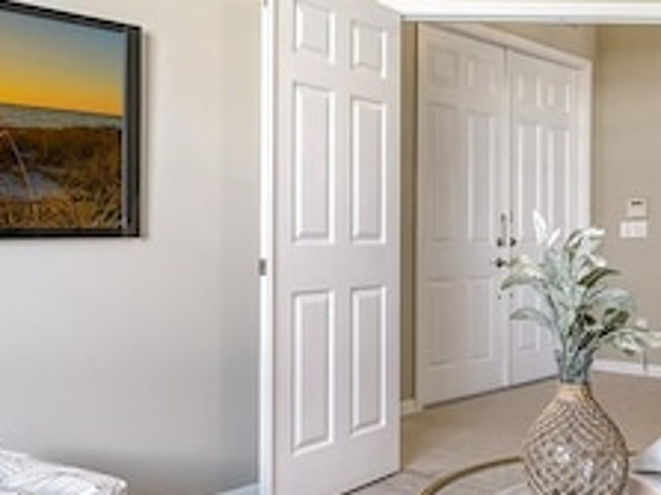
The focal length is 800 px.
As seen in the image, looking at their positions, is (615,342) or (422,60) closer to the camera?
(615,342)

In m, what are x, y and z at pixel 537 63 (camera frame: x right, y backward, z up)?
(1.45, -5.31, 1.26)

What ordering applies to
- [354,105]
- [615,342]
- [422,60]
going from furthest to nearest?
[422,60] > [354,105] > [615,342]

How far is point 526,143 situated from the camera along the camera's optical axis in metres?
5.25

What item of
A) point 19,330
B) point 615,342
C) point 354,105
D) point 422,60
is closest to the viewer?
point 615,342

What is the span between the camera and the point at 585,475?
5.03 ft

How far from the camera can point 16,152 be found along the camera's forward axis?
8.24 feet

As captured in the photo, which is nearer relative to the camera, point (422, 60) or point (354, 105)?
point (354, 105)

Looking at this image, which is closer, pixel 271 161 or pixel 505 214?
pixel 271 161

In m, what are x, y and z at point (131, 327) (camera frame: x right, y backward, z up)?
(-0.62, -2.76, -0.26)

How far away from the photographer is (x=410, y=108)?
4.57 m

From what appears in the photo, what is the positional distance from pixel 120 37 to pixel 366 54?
923 millimetres

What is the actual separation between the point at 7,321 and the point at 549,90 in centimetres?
403

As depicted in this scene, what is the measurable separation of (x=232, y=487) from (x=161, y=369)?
0.54m

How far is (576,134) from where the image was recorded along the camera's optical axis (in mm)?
5603

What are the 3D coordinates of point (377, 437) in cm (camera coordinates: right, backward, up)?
(22, -326, -77)

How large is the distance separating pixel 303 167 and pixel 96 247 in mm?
735

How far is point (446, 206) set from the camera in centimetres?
477

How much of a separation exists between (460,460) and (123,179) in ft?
6.13

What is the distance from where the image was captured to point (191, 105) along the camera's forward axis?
2.86 meters

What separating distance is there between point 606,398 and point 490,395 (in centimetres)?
72

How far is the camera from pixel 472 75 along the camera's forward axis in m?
4.90

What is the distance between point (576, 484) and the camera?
1.54 metres
